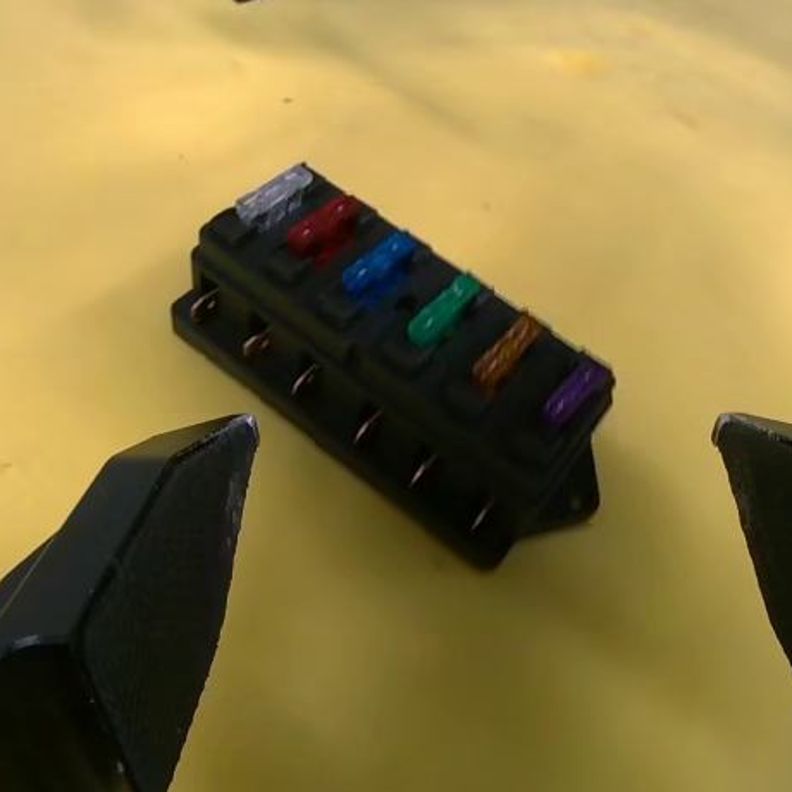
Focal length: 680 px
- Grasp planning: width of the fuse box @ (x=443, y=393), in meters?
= 0.049
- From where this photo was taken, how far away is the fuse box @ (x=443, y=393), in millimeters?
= 131
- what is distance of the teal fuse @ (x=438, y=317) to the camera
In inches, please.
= 5.4
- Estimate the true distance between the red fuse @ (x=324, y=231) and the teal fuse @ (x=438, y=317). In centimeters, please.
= 3.3
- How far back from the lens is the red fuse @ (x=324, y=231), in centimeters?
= 14.8
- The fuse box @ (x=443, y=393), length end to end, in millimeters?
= 106
